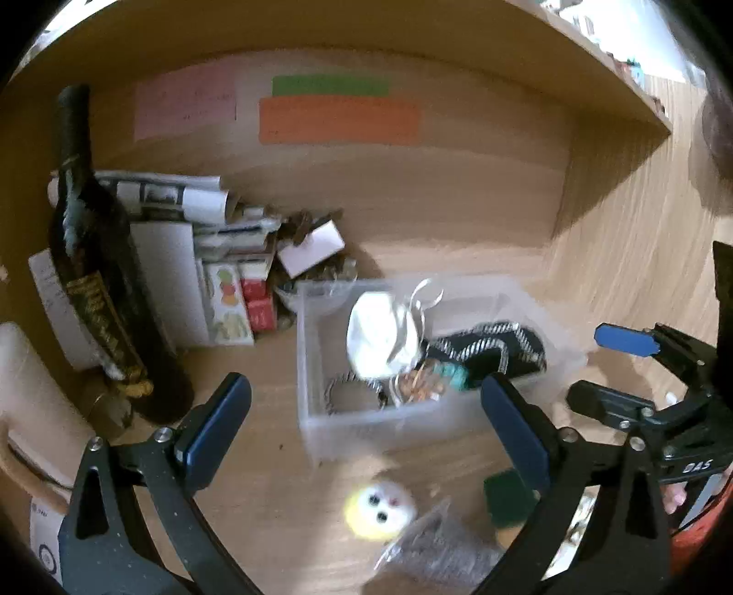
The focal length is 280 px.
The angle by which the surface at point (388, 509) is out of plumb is 82 deg.
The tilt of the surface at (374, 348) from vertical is 33 deg.
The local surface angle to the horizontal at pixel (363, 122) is 90 deg.
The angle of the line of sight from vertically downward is 56 deg.
